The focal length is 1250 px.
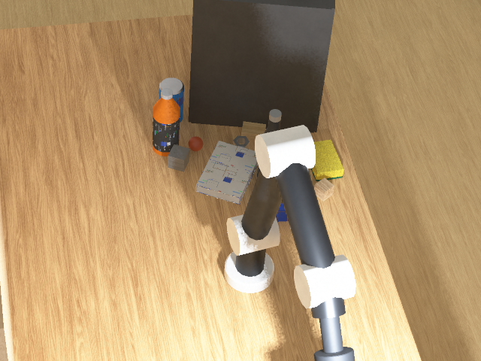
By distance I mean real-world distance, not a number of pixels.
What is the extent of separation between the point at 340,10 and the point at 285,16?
5.925 ft

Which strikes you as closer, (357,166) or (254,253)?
(254,253)

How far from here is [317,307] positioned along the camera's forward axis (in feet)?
8.35

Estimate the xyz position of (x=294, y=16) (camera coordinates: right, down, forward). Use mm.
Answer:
(135, -407, 3086)

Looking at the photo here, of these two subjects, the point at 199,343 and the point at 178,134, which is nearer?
the point at 199,343

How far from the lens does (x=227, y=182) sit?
3.20 m

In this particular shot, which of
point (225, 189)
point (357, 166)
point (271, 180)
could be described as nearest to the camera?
point (271, 180)

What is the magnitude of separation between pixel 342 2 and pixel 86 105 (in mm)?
1771

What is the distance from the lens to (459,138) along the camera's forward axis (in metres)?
4.41

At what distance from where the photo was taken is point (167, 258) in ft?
10.02

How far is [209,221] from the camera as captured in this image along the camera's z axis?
3142mm

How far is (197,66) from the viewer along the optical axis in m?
3.23

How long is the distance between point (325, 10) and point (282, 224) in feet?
1.79

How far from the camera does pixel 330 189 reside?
319.9cm

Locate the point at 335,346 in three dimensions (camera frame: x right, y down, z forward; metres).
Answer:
(0.195, 0.340, 2.557)

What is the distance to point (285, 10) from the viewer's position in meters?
3.07

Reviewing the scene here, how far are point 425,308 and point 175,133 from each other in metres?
1.12

